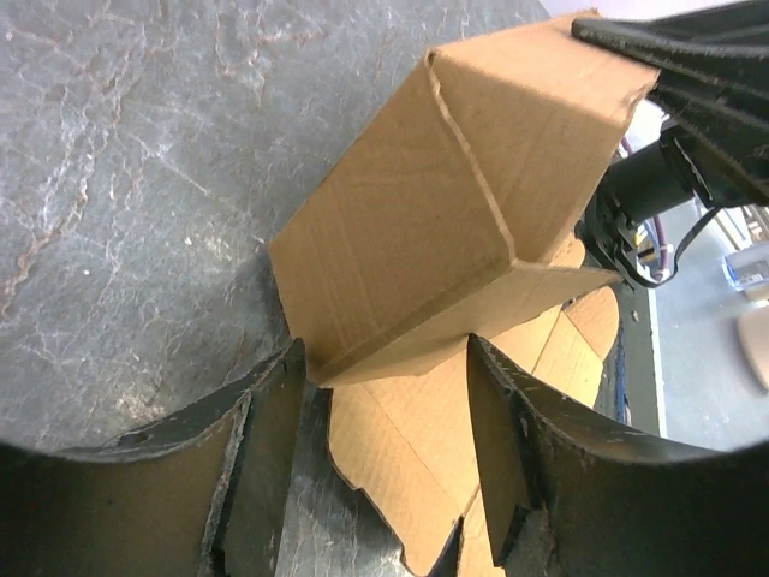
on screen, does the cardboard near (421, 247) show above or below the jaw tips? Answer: In the shot, the cardboard near (421, 247) is above the jaw tips.
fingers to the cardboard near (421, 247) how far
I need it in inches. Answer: About 1.8 in from the cardboard near (421, 247).
